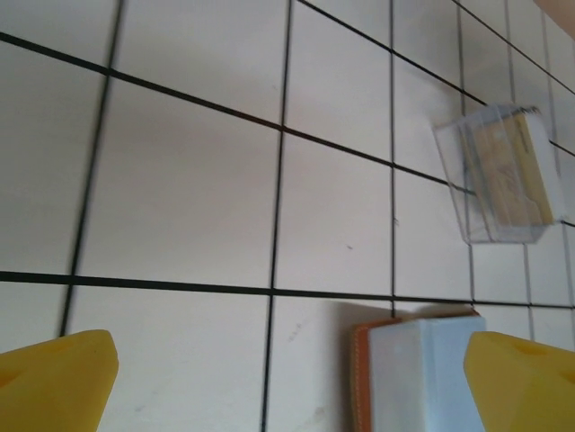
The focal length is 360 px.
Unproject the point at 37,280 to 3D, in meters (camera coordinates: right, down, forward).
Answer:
(-0.103, 0.026, 0.145)

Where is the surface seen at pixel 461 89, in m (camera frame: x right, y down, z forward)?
(0.171, -0.125, 0.343)

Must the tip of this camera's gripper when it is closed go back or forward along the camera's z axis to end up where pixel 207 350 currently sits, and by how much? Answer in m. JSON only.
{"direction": "forward", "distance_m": 0.084}

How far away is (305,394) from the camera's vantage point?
0.670 feet

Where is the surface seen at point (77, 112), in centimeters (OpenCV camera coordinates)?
(-9.6, -4.8, 16.2)

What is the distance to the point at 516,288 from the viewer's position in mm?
346

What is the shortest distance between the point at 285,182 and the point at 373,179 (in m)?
0.076

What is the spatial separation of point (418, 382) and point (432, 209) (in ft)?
0.438

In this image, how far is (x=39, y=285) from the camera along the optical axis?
145mm

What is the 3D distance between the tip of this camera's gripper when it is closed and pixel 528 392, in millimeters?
53

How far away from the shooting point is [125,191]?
16.8 centimetres

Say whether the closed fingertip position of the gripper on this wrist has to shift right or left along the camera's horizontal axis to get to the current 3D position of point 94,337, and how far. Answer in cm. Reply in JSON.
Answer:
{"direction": "left", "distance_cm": 4.8}

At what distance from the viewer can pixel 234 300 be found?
190 millimetres

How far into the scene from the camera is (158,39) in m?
0.187

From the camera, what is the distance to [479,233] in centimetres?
31.8

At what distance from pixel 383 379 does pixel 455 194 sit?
17.6 centimetres

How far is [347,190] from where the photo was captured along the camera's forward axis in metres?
0.244

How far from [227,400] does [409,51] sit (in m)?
0.301

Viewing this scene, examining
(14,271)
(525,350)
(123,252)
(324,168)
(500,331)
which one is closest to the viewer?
(525,350)

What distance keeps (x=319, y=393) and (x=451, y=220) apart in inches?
7.30

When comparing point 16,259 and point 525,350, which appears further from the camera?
point 16,259

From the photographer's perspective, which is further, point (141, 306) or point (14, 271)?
point (141, 306)

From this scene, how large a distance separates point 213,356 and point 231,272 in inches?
1.71

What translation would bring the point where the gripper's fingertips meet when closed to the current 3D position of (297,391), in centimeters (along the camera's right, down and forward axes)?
(0.5, 6.4, 10.8)

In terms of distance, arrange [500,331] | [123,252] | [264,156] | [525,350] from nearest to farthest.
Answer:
[525,350], [123,252], [264,156], [500,331]

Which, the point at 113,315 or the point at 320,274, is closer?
the point at 113,315

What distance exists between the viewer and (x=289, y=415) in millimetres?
197
